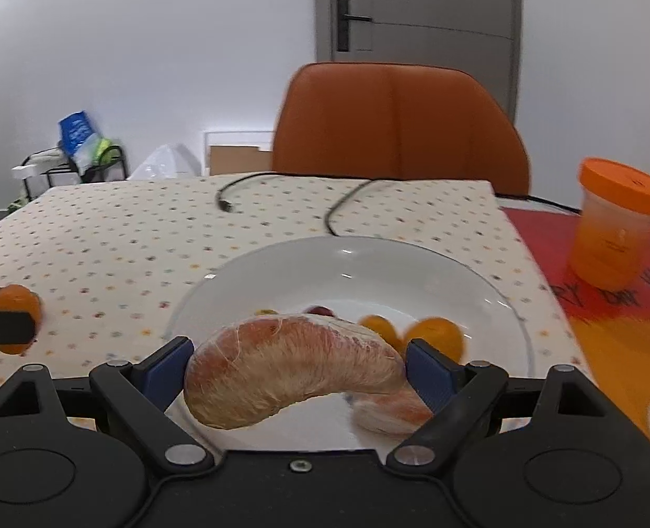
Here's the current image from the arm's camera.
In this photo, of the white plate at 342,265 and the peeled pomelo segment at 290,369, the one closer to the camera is the peeled pomelo segment.
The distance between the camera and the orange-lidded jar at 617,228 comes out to 27.8 cm.
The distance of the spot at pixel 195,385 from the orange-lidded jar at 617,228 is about 35.2 cm.
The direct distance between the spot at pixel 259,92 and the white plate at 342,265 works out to 154.2 cm.
